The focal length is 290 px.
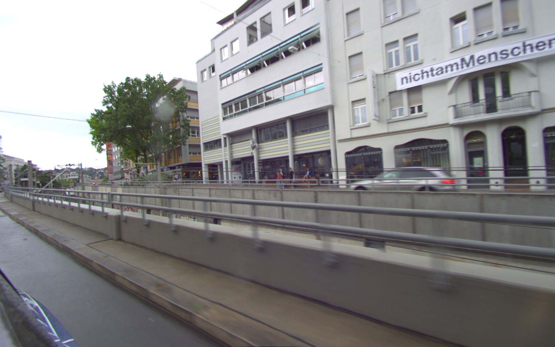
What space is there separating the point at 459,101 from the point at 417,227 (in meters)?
12.4

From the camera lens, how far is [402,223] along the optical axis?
10.2 m

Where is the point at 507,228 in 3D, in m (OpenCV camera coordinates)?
(6.74, 1.58, 8.31)

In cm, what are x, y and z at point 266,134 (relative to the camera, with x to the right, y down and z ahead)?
(-76, -416, 3252)

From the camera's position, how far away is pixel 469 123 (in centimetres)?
1783

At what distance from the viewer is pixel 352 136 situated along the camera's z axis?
22837 mm

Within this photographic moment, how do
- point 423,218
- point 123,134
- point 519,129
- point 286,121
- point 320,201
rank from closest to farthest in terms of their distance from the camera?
point 423,218, point 320,201, point 519,129, point 286,121, point 123,134

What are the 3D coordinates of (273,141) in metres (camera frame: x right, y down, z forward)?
(0.07, -3.13, 29.71)

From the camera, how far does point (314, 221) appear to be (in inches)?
499

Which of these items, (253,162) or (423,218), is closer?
(423,218)

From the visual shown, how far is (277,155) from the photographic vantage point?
2930cm

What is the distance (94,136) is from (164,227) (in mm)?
44121

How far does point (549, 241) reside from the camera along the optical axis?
25.3ft

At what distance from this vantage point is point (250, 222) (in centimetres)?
1540

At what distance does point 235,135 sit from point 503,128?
24.7m

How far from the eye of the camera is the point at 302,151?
2701 cm

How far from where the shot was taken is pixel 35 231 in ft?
26.9

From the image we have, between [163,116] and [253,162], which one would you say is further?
[163,116]

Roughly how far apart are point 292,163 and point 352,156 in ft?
20.9

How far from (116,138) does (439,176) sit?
43870 mm

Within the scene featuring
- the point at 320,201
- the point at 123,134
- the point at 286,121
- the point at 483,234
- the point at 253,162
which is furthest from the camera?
the point at 123,134

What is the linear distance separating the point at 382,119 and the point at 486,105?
615 centimetres
